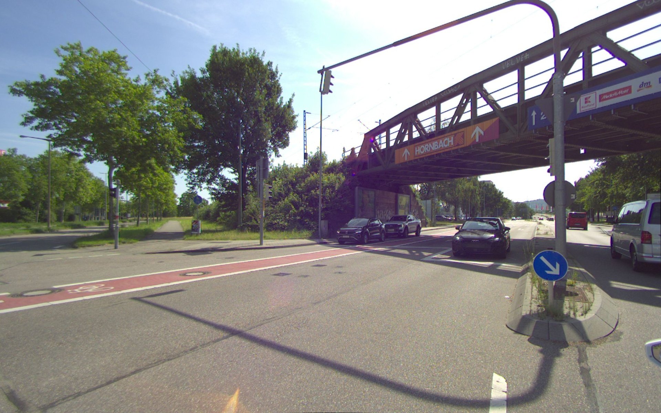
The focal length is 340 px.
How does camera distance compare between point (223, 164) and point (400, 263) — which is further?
point (223, 164)

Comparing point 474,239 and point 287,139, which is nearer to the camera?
point 474,239

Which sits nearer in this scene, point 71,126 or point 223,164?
point 71,126

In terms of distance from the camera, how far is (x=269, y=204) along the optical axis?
92.3ft

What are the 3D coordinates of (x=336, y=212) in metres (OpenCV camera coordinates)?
(0.30, 0.30, 27.04)

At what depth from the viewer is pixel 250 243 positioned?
17260mm

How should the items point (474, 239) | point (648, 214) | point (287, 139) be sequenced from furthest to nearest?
point (287, 139) > point (474, 239) > point (648, 214)

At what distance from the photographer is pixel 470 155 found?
2266 cm

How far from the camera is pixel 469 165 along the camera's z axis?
1036 inches

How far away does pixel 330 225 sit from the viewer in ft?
84.3

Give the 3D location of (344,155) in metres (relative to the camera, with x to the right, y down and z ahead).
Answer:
(1.10, -4.98, 32.70)

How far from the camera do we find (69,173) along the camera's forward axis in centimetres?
6149

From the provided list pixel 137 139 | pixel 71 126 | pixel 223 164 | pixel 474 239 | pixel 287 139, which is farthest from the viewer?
pixel 287 139

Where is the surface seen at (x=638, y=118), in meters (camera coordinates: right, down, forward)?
(13.59, -3.86, 15.09)

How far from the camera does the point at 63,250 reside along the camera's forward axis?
15.2 meters

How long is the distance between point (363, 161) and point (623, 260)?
22952 mm

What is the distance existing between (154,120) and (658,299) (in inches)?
993

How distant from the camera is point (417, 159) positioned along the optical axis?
922 inches

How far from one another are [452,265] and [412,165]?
1919cm

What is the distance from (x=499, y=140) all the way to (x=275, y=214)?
16118mm

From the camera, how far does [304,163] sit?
114ft

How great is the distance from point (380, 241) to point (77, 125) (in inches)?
774

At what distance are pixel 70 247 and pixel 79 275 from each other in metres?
9.96
